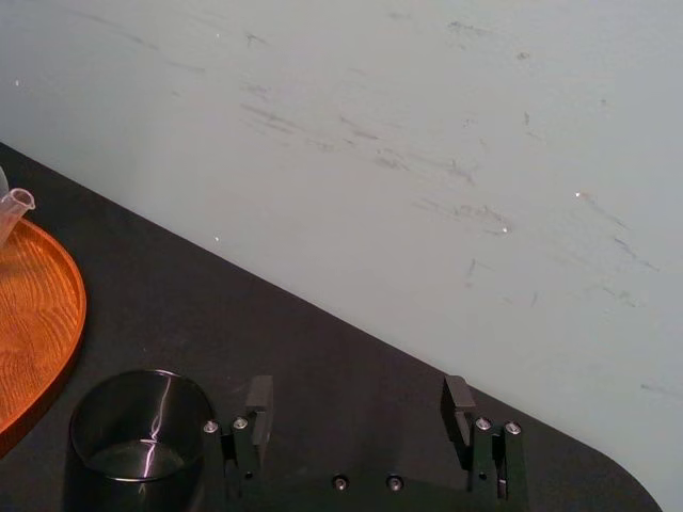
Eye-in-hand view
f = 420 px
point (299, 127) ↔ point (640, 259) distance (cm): 31.8
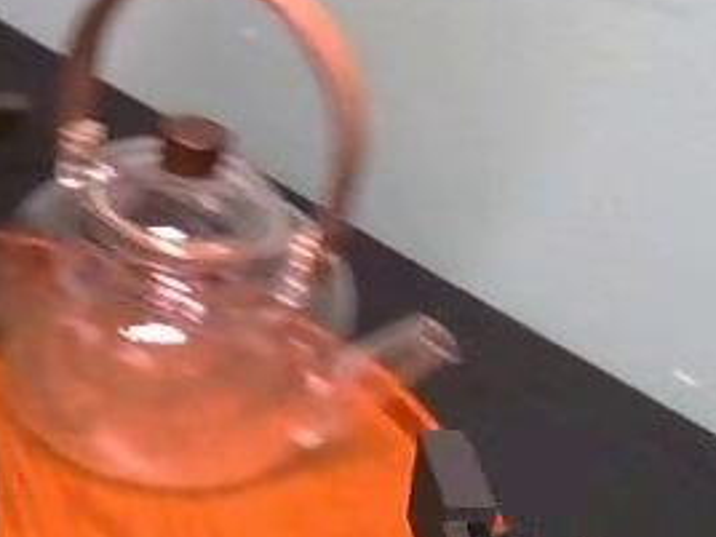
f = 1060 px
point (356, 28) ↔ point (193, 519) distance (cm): 31.1
